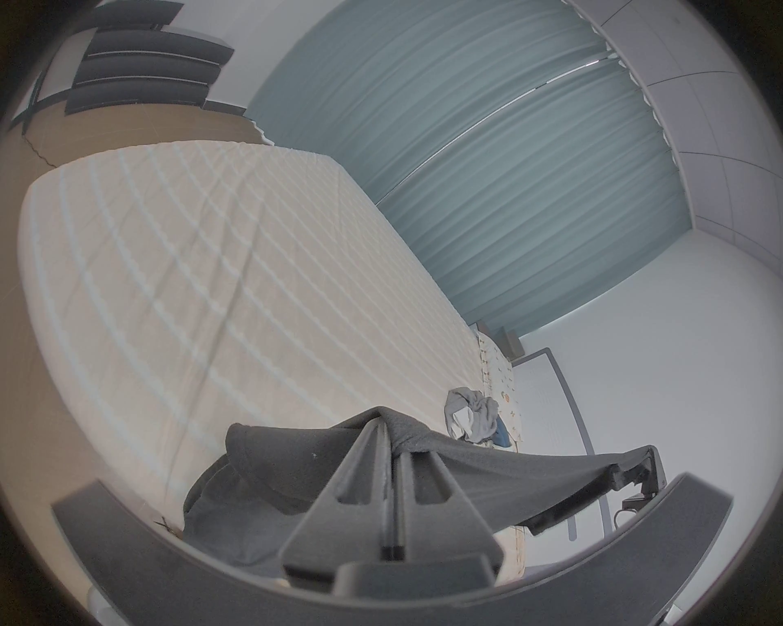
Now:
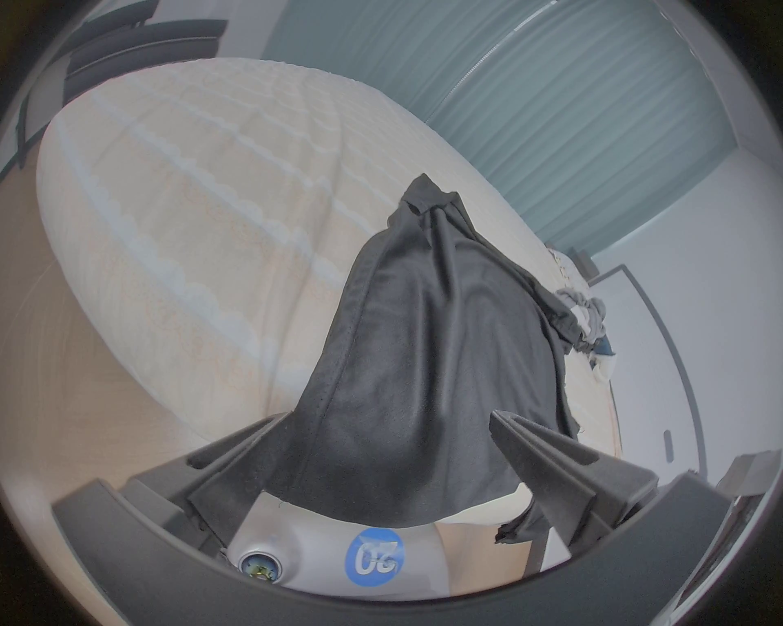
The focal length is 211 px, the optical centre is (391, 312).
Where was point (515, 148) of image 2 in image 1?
[459, 235]
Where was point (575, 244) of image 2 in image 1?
[507, 324]
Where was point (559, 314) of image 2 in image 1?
[425, 428]
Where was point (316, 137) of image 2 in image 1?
[215, 289]
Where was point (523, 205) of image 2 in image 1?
[459, 286]
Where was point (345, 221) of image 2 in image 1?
[214, 389]
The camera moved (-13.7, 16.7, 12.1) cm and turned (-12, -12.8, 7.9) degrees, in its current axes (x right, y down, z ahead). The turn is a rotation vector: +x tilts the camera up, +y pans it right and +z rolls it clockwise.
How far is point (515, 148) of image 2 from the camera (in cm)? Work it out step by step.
Same point in image 1: (459, 235)
Lens distortion: too large to triangulate
Depth ≈ 108.5 cm
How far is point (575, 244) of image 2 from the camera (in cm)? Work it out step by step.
Same point in image 1: (507, 324)
Lens distortion: too large to triangulate
Depth ≈ 139.8 cm
